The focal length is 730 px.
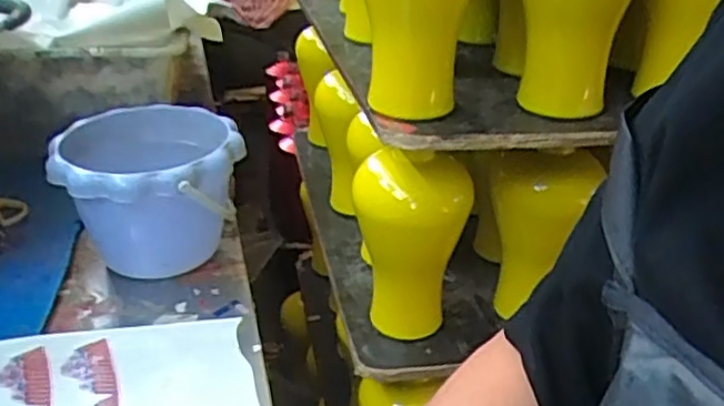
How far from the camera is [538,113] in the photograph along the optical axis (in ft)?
1.794

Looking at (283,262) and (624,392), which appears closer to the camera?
(624,392)

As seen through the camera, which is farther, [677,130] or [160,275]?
[160,275]

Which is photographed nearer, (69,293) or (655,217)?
(655,217)

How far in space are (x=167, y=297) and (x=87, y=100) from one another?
0.298m

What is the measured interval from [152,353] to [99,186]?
0.425 ft

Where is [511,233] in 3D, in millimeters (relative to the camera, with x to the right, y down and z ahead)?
(135, 28, 654)

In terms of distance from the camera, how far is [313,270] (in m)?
1.248

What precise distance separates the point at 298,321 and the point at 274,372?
0.177 metres

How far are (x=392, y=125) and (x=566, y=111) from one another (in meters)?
0.146

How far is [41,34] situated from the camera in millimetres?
766

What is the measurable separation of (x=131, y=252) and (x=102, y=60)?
0.801 ft

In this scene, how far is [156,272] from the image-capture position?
625mm

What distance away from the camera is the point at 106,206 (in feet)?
1.820

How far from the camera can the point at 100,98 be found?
2.599 ft

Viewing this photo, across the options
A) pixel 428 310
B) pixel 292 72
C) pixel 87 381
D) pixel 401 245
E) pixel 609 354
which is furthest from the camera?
pixel 292 72

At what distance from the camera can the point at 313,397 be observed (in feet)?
3.580

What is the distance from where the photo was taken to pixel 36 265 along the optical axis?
24.56 inches

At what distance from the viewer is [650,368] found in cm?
21.5

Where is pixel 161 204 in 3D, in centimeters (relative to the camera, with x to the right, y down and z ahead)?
(-15.2, 0.1, 55.1)

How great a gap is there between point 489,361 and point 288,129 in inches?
44.09

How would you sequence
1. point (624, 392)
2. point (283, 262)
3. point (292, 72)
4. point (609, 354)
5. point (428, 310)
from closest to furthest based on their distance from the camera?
point (624, 392), point (609, 354), point (428, 310), point (283, 262), point (292, 72)

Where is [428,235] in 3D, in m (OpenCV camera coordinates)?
(0.055, 0.027, 0.606)
